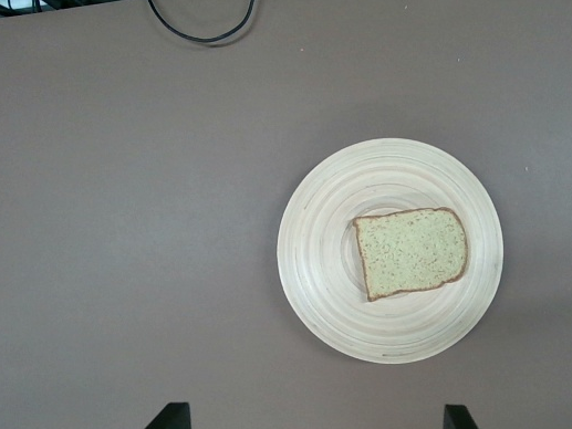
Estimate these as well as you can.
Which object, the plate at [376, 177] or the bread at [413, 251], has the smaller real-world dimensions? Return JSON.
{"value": "bread"}

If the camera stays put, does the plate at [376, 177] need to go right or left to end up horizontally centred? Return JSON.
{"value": "left"}

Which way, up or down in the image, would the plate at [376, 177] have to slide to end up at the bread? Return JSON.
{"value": "down"}

